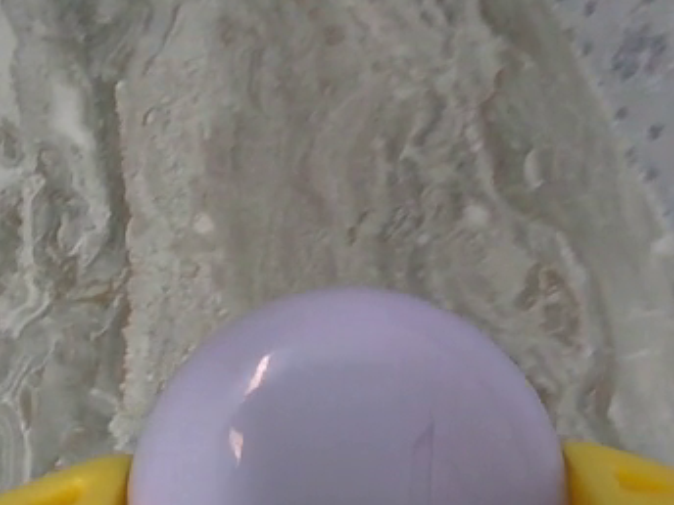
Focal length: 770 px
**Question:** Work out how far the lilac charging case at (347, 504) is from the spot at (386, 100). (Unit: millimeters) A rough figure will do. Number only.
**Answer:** 405

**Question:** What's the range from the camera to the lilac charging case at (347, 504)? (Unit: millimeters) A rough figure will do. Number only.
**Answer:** 78

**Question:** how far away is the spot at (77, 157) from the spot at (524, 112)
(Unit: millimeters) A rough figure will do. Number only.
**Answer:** 308

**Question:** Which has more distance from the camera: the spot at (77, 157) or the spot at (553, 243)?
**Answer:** spot at (553, 243)

